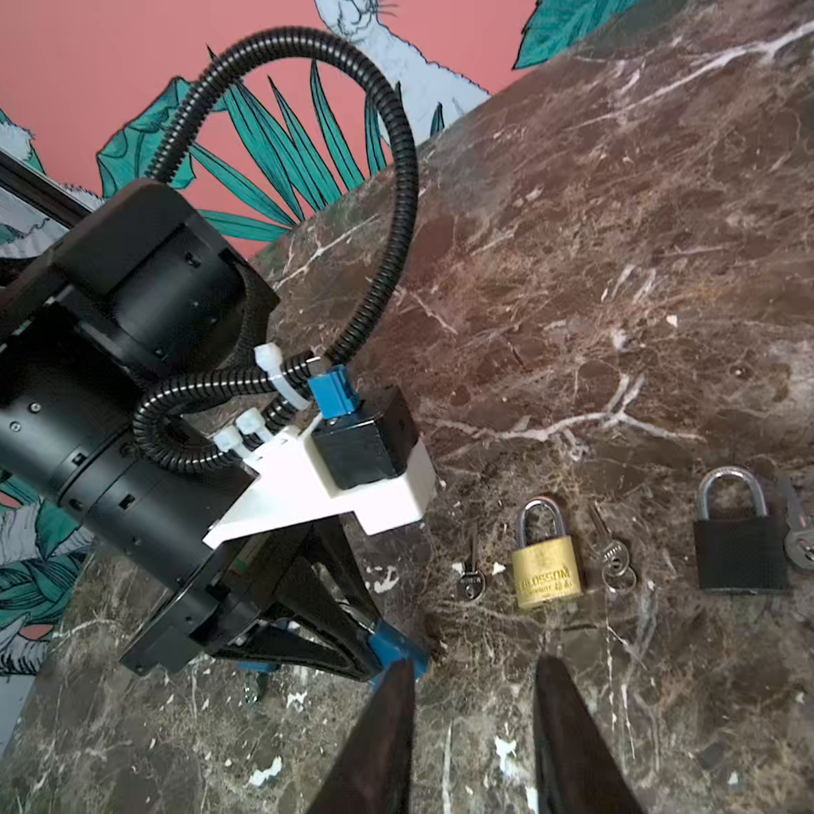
State whether the key located at (810, 544) lies to the right or left of the brass padlock located at (545, 566) as seen in the image. Answer: right
In the wrist camera image, does the black lock located at (741, 552) need to be moved right or left to be at the brass padlock located at (545, 566)? Answer: left
Hey, if I nudge the gripper 20 centimeters forward, are the fingertips going to end up short of the black lock located at (741, 552)? Reply YES or NO. Answer: NO.
